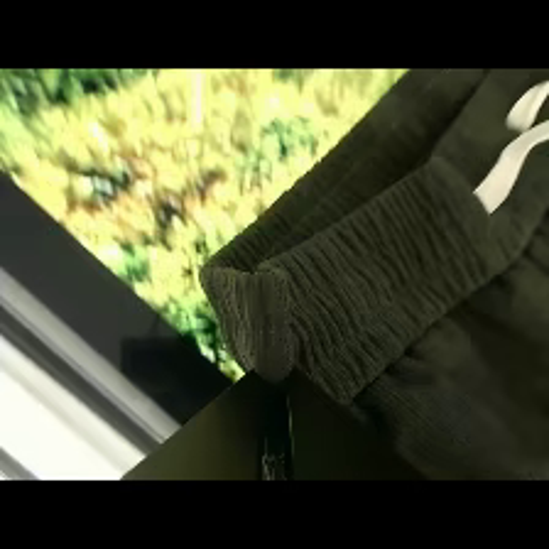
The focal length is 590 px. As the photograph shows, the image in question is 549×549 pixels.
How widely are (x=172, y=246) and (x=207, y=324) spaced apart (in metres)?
0.038

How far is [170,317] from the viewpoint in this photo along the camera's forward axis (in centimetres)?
26.4

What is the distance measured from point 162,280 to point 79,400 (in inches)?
2.57

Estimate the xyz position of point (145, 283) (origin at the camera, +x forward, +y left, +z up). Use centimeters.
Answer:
(26.4, 4.9, 0.1)

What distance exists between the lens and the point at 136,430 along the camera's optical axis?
0.863 feet

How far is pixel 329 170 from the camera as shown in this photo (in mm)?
266

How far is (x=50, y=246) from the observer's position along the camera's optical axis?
26.3 centimetres

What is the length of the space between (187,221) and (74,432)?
10.7cm

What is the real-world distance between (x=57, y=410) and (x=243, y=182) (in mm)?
132

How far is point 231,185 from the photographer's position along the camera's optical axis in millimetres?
265

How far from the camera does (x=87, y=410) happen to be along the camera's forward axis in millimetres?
263

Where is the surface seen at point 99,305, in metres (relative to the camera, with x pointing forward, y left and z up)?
(0.264, 0.070, -0.009)

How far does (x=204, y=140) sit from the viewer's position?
26.5cm

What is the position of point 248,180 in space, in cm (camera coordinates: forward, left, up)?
(26.6, 0.3, 4.7)

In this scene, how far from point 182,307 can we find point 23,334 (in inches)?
2.82

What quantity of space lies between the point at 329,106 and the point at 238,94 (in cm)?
4.2

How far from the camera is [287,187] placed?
0.873 feet

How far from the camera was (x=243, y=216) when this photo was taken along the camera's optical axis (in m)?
0.265
